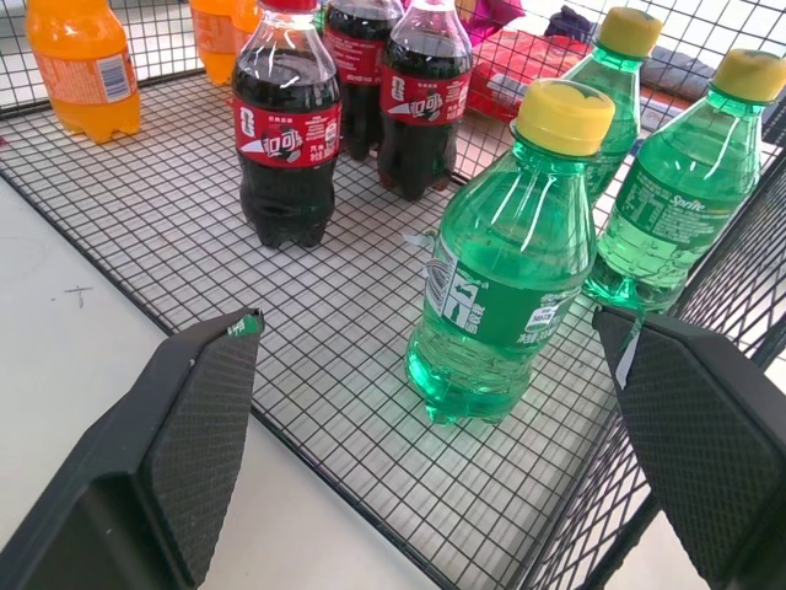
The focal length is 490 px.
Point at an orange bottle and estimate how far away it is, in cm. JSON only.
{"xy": [75, 36], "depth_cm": 32.5}
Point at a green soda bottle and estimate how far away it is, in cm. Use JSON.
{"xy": [629, 31], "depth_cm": 25.0}
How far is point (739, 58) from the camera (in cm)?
23.6
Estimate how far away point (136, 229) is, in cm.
32.8
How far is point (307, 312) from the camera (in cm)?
29.9
